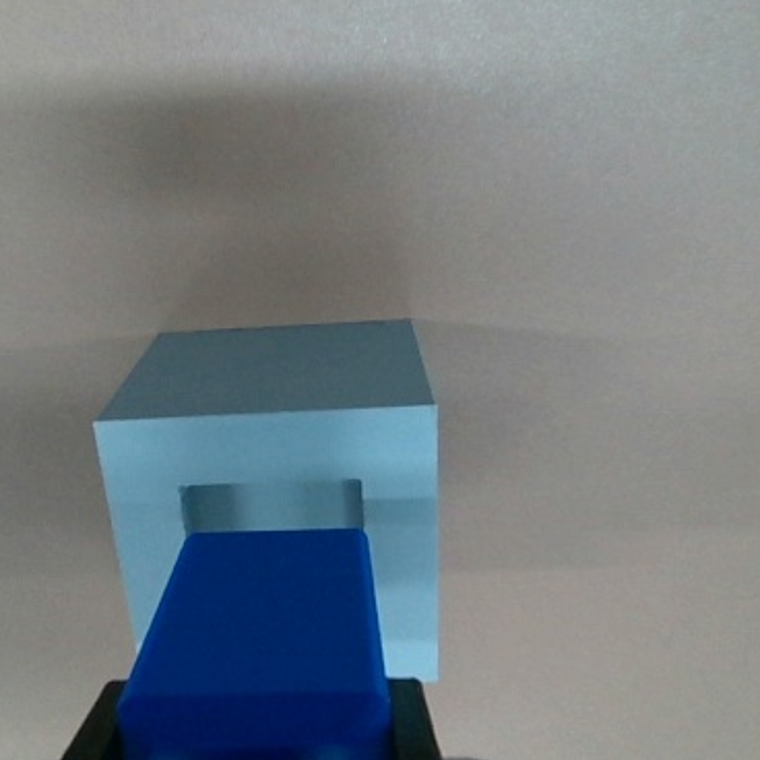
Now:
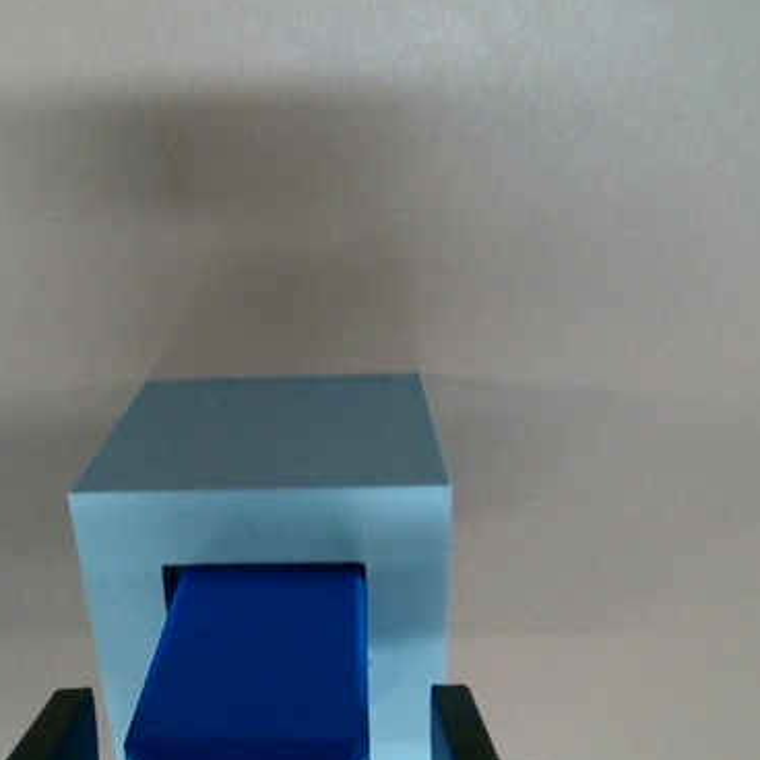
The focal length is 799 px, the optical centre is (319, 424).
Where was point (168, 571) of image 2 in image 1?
[185, 492]
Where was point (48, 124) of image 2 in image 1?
[69, 89]
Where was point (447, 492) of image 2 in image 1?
[433, 412]
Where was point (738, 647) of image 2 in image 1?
[709, 581]
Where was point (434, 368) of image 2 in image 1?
[426, 315]
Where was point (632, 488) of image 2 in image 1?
[610, 430]
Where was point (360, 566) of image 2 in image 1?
[358, 486]
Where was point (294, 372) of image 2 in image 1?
[296, 321]
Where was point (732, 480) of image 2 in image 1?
[701, 422]
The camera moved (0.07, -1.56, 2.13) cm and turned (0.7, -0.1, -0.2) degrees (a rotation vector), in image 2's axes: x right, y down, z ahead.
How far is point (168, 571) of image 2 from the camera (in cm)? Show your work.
Same point in image 1: (185, 492)
Lens distortion: small
Corrected for the turn = (185, 492) rotated by (-0.7, 0.1, 0.2) degrees = (186, 501)
Disparity in y = 501 − 571 = -70 px
Pixels from centre = 501 − 424 = 77 px
Depth = (focal length × move down − pixels from centre × move ahead) ÷ disparity = (799 × (-1.56) − 77 × 2.13) ÷ (-70) = (-1246.44 − 164.01) ÷ (-70) = -1410.45 ÷ (-70) = 20.1 cm
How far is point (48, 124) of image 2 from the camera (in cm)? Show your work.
Same point in image 1: (69, 89)
Lens distortion: small
Corrected for the turn = (69, 89) rotated by (-0.7, 0.1, 0.2) degrees = (73, 100)
Disparity in x = 73 − 48 = 25 px
Pixels from centre = 73 − 319 = -246 px
Depth = (focal length × move right − pixels from centre × move ahead) ÷ disparity = (799 × 0.07 − (-246) × 2.13) ÷ 25 = (55.93 − (-523.98)) ÷ 25 = 579.91 ÷ 25 = 23.2 cm
